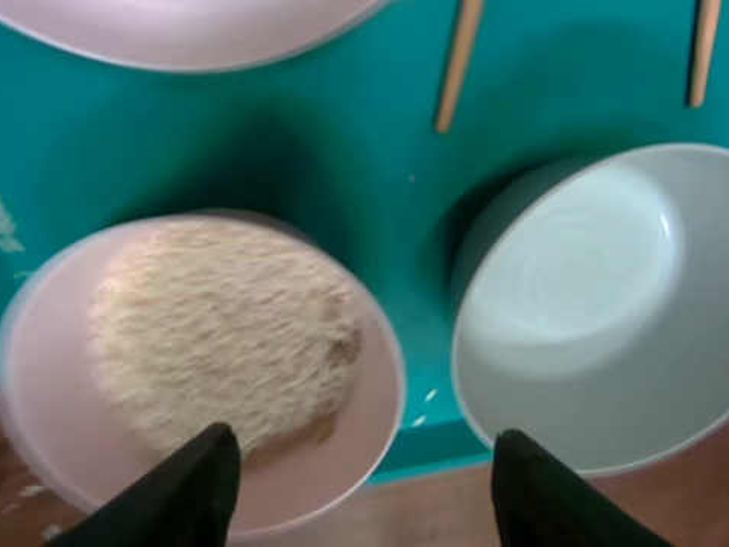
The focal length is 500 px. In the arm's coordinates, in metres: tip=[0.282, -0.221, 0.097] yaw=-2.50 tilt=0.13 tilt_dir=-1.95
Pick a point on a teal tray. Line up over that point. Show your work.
Teal tray: pixel (47, 145)
Where the gripper would land: (335, 263)
Gap right in the picture ≈ -0.096 m
Gap up in the picture ≈ 0.044 m
Picture right, in the arm's axes = (cos(yaw), sin(yaw)) = (cos(-2.50), sin(-2.50)) = (-0.801, -0.598)
Picture up, in the arm's axes = (-sin(yaw), cos(yaw)) = (0.598, -0.801)
Move = gap right × picture right + gap up × picture up = -0.096 × (-0.801, -0.598) + 0.044 × (0.598, -0.801) = (0.103, 0.022) m
Target = tip + move = (0.282, -0.221) + (0.103, 0.022) = (0.385, -0.199) m
Distance to move = √(0.103² + 0.022²) = 0.105 m
Lined up before the move (within 0.02 m)? 0.105 ≥ 0.02, so no
